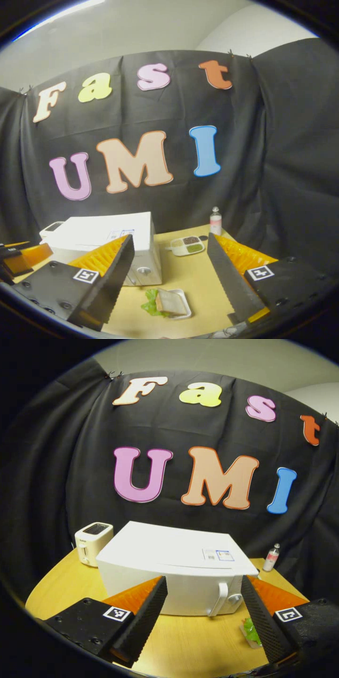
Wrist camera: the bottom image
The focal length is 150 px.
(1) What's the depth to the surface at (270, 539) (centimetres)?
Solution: approx. 66.8 cm
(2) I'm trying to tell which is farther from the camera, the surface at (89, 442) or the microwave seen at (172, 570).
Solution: the surface at (89, 442)
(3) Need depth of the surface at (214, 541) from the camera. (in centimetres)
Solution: approx. 44.0 cm
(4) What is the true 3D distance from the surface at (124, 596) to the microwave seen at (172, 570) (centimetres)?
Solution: approx. 20.6 cm
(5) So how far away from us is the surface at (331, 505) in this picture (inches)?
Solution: approx. 18.6 in
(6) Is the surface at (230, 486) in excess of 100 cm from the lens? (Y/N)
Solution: N
